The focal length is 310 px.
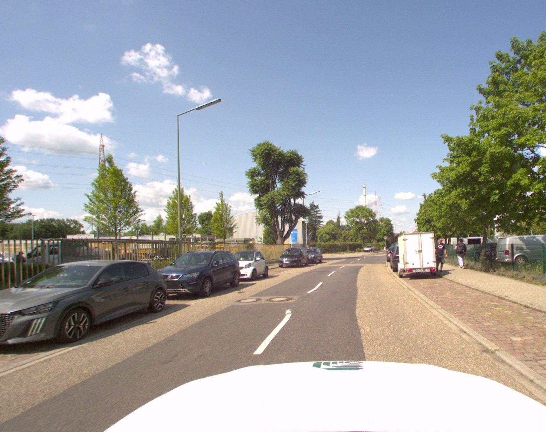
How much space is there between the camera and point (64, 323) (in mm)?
6304

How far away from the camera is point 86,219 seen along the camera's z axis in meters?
15.2

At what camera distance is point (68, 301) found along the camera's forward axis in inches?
250

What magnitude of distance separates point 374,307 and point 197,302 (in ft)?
18.4

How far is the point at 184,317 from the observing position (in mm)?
7573

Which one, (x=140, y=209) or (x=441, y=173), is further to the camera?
(x=140, y=209)

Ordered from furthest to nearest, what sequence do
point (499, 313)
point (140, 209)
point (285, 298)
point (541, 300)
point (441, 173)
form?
1. point (140, 209)
2. point (441, 173)
3. point (285, 298)
4. point (541, 300)
5. point (499, 313)

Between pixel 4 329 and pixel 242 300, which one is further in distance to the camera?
pixel 242 300

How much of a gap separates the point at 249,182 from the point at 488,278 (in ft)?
97.1

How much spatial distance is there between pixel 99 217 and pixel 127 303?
28.7 ft

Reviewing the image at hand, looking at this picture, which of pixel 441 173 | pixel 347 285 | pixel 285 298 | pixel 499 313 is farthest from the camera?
pixel 441 173

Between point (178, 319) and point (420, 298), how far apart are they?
6.46 m

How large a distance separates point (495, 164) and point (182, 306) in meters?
12.5

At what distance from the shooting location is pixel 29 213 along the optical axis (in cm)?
1162

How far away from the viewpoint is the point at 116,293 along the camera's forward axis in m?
7.43

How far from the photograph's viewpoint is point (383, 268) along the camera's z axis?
789 inches

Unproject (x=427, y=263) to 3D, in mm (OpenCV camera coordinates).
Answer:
(6856, 2065, 12501)

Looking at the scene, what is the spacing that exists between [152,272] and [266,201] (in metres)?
26.4

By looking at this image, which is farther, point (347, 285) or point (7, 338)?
point (347, 285)

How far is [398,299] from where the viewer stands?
8.09 meters

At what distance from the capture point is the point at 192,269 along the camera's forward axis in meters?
11.0

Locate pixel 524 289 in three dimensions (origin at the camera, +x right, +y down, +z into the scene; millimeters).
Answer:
(7331, 2092, 7634)

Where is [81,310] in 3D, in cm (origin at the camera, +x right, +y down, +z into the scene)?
(-353, 179, 655)
